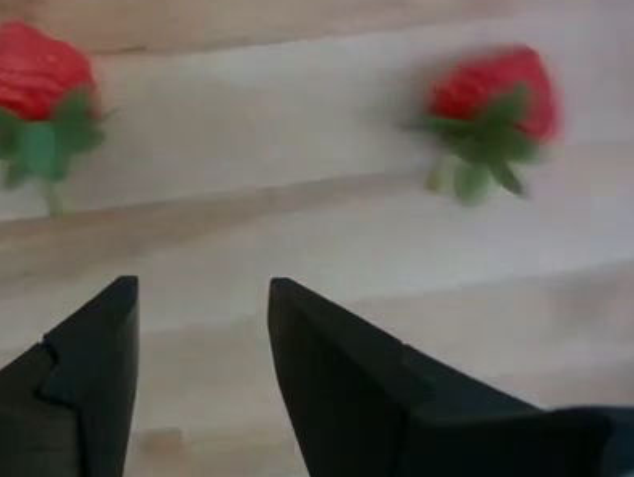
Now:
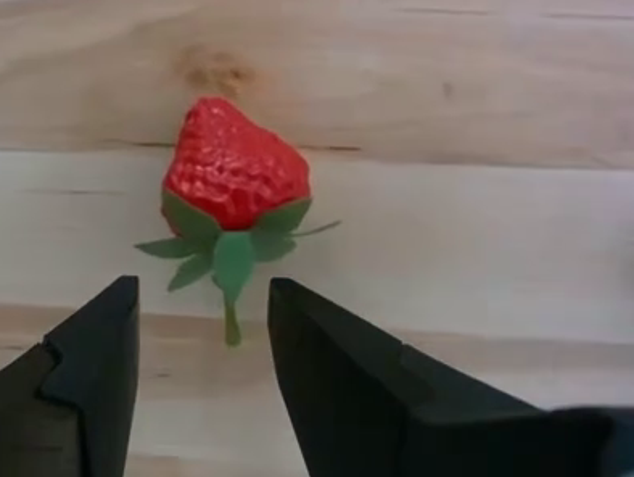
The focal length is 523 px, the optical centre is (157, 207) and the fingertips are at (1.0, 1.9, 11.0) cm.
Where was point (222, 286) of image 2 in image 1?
[36, 170]
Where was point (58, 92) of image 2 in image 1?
out of view
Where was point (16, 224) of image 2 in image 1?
out of view
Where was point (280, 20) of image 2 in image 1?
out of view
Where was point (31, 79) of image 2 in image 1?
out of view
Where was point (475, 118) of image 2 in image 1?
[228, 10]
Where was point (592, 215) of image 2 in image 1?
[333, 75]
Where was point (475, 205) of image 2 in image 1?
[243, 81]
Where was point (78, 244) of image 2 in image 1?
out of view
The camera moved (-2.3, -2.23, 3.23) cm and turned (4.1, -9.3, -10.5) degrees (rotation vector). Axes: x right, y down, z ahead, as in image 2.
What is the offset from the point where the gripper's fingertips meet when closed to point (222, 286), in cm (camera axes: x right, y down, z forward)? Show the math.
Match in image 1: (36, 170)
Lens distortion: small
Corrected for the turn = (36, 170) rotated by (-4.1, 9.3, 10.5) degrees = (128, 195)
Parallax in x = 128 - 222 = -94 px
Pixels from centre = 128 - 157 = -29 px
Depth = (focal length * move right - pixels from centre * move ahead) / parallax = (523 * (-2.3) - (-29) * 3.23) / (-94) = (-1202.9 - (-93.67)) / (-94) = -1109.23 / (-94) = 11.8 cm
Right of the camera = (x - centre x) * depth / focal length = (222 - 157) * 11.8 / 523 = 1.5 cm
Down from the camera = (y - centre y) * depth / focal length = (286 - 207) * 11.8 / 523 = 1.8 cm
From the fingertips = (right, down, depth) - fingertips = (1.5, 1.8, 11.8) - (1.0, 1.9, 11.0) = (0.5, -0.1, 0.8) cm
Is that point where the fingertips would close? maybe
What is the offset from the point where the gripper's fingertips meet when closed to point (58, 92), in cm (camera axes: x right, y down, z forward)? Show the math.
Match in image 1: out of view, so can't triangulate
Depth by eye: about 14.6 cm
Right of the camera = (x - centre x) * depth / focal length = (58 - 157) * 14.6 / 523 = -2.8 cm
Down from the camera = (y - centre y) * depth / focal length = (92 - 207) * 14.6 / 523 = -3.2 cm
From the fingertips = (right, down, depth) - fingertips = (-2.8, -3.2, 14.6) - (1.0, 1.9, 11.0) = (-3.8, -5.1, 3.6) cm
Is that point where the fingertips would close? no
